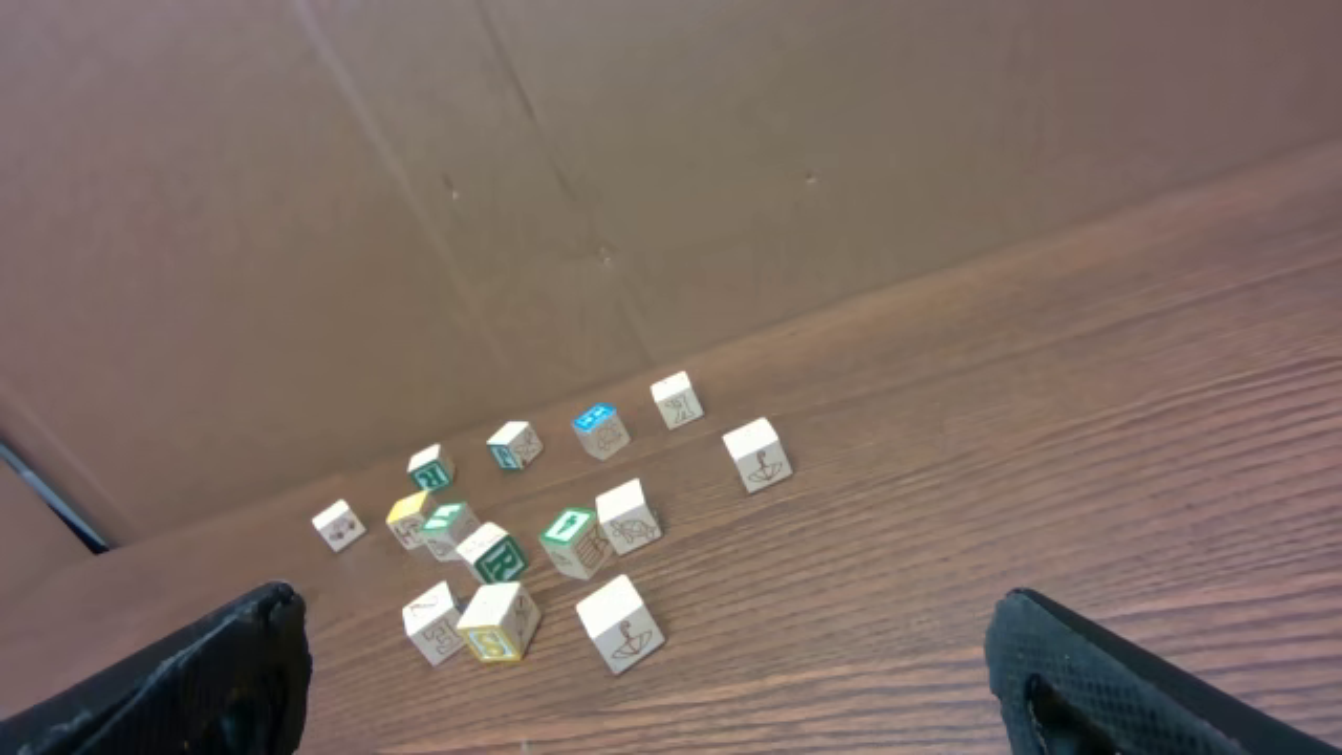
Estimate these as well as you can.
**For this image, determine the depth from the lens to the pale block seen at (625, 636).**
Around 333 mm.

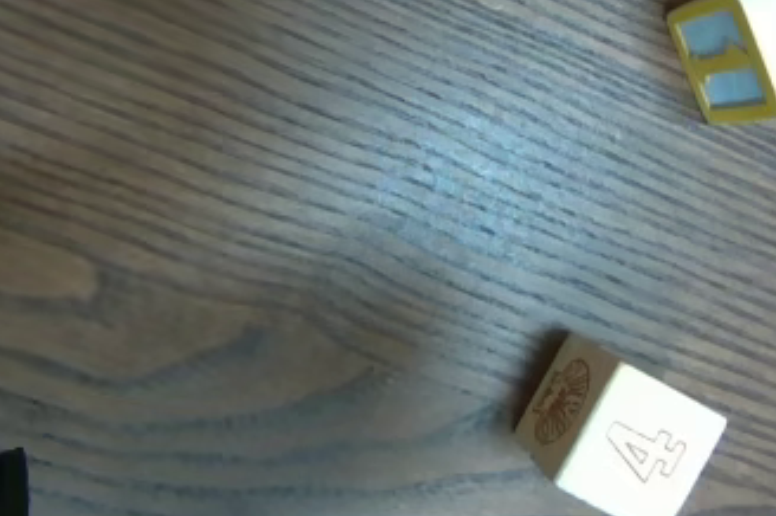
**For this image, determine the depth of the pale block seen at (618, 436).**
Around 162 mm.

